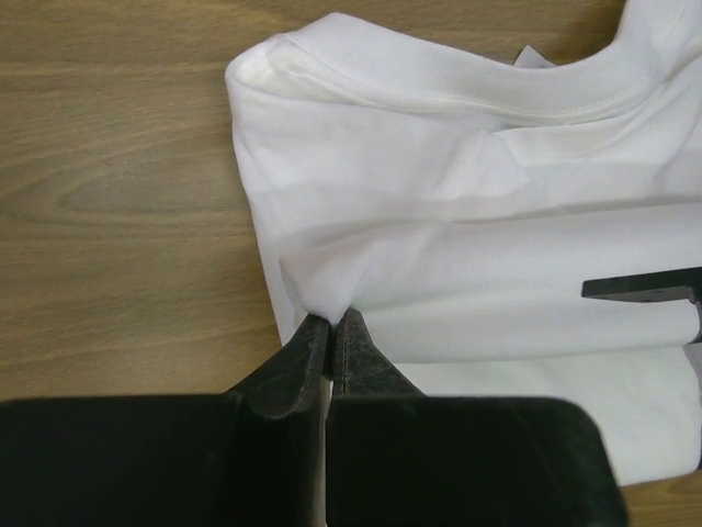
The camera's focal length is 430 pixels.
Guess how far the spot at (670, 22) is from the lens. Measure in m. 0.177 m
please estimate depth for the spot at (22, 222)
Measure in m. 0.169 m
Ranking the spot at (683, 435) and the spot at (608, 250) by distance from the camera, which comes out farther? The spot at (683, 435)
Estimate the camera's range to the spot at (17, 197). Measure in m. 0.167 m
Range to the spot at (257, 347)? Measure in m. 0.197 m
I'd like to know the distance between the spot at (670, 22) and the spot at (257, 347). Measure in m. 0.225 m
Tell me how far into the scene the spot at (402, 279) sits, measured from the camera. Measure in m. 0.148 m
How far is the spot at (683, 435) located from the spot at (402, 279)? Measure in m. 0.178 m
